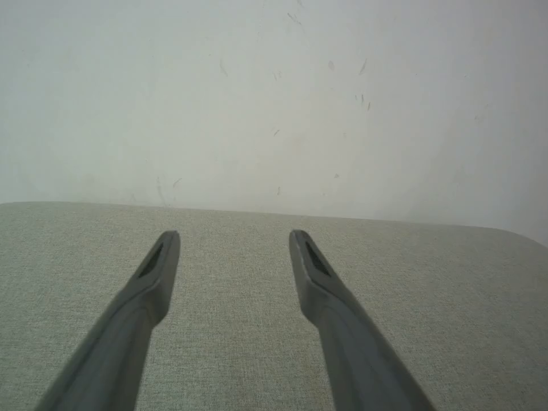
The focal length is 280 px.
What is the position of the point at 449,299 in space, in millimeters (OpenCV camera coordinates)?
(213, 115, 350)

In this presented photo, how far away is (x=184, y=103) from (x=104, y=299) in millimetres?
412

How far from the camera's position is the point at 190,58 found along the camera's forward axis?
1.676 ft

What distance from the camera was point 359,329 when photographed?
6.9 centimetres

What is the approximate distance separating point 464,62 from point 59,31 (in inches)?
30.59

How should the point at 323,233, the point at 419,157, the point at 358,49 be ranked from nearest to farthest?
1. the point at 323,233
2. the point at 358,49
3. the point at 419,157

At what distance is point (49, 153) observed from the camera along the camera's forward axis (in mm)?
530

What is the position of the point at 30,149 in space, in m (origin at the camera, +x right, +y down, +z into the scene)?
(-0.501, -0.118, 0.519)

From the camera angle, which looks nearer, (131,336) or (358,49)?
(131,336)

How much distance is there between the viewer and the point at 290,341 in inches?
9.81

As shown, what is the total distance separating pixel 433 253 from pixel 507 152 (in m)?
0.44

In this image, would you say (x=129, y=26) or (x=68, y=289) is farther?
(x=129, y=26)

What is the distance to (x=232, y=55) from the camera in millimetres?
521

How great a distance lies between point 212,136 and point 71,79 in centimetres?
28.1

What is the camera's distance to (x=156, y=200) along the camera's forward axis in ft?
2.00

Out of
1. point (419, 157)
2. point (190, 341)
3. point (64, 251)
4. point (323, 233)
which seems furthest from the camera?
point (419, 157)

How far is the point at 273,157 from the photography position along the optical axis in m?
0.61

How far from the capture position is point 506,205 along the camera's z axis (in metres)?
0.77

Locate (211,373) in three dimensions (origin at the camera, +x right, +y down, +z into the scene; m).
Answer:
(-0.049, 0.133, 0.209)

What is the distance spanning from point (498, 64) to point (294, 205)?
0.51 m

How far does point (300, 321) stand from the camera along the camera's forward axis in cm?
27.2

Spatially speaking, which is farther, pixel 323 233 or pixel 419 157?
pixel 419 157

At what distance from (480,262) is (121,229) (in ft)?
1.83
